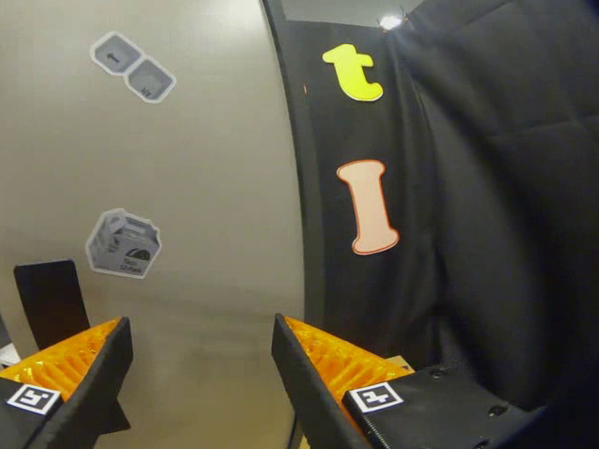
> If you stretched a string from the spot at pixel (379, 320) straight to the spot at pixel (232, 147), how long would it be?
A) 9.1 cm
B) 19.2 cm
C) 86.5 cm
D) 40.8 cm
C) 86.5 cm
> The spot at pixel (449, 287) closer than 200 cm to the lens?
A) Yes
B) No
A) Yes
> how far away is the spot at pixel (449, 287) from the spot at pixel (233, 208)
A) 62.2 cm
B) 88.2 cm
B) 88.2 cm
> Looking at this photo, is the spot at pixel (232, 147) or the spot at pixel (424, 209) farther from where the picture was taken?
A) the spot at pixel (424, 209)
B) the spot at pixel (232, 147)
A) the spot at pixel (424, 209)
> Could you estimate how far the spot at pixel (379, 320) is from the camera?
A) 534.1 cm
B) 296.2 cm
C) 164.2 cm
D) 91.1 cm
D) 91.1 cm
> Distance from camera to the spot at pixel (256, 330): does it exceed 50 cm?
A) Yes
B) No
B) No
